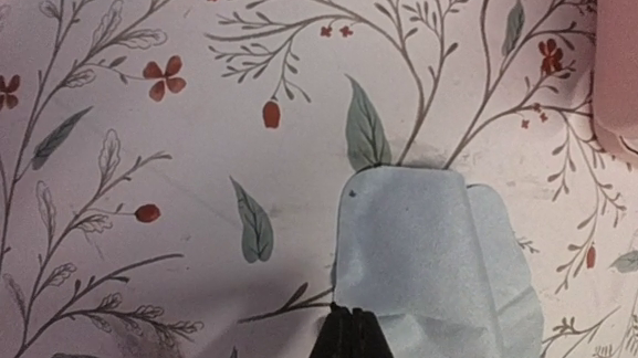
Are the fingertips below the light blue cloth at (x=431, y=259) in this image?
Yes.
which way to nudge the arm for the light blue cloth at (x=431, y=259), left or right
Right, no doubt.
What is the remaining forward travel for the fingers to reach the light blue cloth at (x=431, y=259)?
2.3 centimetres from the fingertips.
